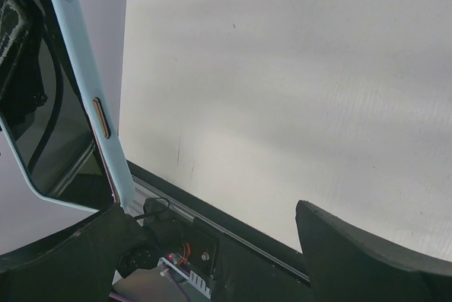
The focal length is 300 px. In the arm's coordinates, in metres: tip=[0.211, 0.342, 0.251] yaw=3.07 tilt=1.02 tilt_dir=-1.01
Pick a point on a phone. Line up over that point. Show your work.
Phone: at (64, 140)
Spot straight below the gripper: (362, 169)
Gap right in the image ≈ -0.063 m
Gap up in the image ≈ 0.034 m
Image right, in the arm's axes = (cos(yaw), sin(yaw)) = (cos(3.07), sin(3.07)) = (-0.997, 0.072)
Image up, in the arm's axes = (-sin(yaw), cos(yaw)) = (-0.072, -0.997)
Move = gap right × image right + gap up × image up = -0.063 × (-0.997, 0.072) + 0.034 × (-0.072, -0.997) = (0.060, -0.038) m
Target = tip + move = (0.211, 0.342) + (0.060, -0.038) = (0.271, 0.304) m
Distance to move = √(0.060² + (-0.038)²) = 0.071 m
Lined up to begin with (within 0.02 m)? 0.071 ≥ 0.02, so no
